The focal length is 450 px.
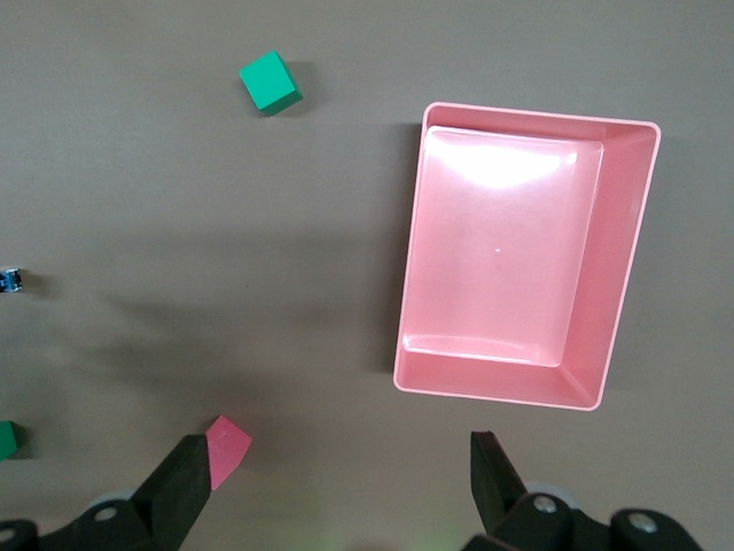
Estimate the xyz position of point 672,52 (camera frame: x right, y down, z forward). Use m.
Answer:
(0.354, -0.263, 0.513)

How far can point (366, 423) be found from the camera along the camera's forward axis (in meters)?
0.646

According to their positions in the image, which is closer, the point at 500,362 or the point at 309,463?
the point at 500,362

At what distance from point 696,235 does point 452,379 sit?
0.360 meters

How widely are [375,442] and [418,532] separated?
0.552ft

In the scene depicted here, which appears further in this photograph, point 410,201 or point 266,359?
point 266,359

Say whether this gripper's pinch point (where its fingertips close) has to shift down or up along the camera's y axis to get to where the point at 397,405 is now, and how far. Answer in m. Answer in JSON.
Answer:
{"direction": "down", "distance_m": 0.124}

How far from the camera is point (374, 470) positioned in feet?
2.174

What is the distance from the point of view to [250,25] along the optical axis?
53.5 cm

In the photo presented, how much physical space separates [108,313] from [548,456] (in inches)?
26.29

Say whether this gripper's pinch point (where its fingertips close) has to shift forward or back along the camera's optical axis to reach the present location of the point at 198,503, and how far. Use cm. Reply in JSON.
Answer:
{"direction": "back", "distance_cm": 2.5}

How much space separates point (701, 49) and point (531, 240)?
285mm

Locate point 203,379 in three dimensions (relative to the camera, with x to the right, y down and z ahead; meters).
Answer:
(-0.242, 0.149, 0.645)

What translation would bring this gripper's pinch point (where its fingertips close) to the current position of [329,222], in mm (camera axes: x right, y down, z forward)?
(-42, -132, 420)

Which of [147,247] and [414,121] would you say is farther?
[147,247]

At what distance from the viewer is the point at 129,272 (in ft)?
2.018

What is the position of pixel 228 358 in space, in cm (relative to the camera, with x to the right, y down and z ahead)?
(-20.2, 11.7, 63.6)

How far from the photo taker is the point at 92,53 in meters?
0.551

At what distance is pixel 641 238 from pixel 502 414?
0.985ft

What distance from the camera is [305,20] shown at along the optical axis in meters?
0.530

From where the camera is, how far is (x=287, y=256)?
23.51 inches

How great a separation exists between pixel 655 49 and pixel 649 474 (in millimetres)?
570

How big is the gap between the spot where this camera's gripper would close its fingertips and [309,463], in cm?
55.4

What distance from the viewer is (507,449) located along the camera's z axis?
642 millimetres

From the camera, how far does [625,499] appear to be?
649 mm
